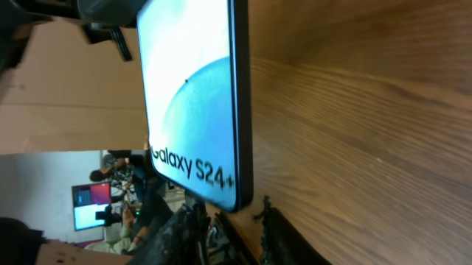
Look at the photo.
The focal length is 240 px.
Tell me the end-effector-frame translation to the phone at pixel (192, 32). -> 0.015 m left / 0.068 m up / 0.023 m forward
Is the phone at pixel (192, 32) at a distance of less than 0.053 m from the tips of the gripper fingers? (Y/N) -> N
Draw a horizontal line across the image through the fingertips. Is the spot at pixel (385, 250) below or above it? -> below
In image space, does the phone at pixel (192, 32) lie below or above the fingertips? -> above
